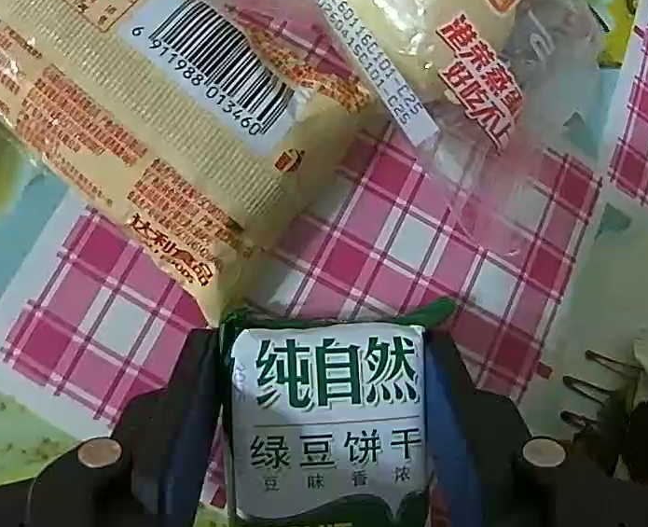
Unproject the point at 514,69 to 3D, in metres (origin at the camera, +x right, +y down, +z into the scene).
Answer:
(0.040, -0.039, 0.109)

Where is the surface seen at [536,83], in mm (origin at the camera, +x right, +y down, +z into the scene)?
(48, -39, 117)

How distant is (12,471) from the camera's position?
0.114 meters

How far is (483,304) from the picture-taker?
0.148 meters

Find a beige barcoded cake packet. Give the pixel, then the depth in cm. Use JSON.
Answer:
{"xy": [130, 90], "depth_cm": 10.5}

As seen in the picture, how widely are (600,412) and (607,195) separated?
66 mm

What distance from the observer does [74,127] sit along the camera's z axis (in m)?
0.106

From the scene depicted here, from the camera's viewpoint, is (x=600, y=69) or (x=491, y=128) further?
(x=600, y=69)

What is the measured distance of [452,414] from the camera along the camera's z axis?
0.296ft

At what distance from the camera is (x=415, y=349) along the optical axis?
4.44 inches

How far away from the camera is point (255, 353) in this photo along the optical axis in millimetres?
109

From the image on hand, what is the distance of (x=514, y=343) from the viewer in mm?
148

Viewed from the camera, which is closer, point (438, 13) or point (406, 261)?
point (438, 13)

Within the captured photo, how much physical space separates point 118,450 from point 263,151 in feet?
0.211

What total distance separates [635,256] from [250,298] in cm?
11.8

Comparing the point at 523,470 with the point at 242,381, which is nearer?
the point at 523,470

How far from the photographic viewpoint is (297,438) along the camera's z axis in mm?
106
